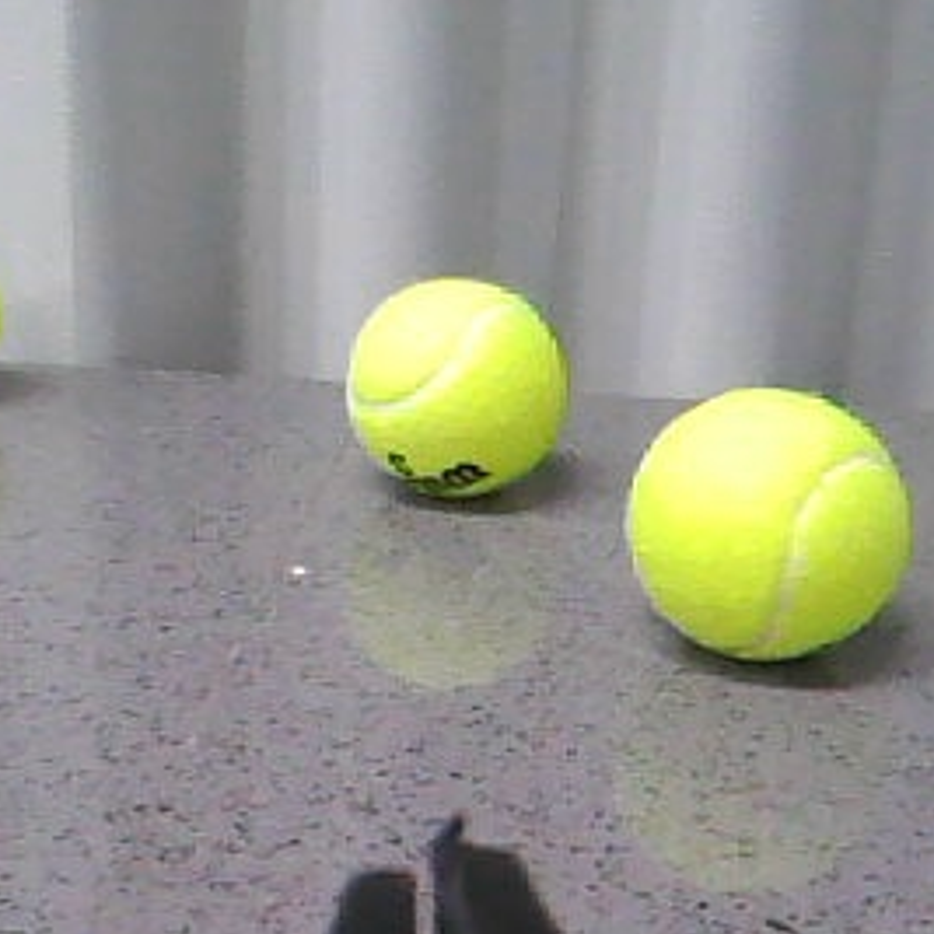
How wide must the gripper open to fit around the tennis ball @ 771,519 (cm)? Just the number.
6.5
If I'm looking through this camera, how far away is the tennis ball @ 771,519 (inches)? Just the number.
15.5
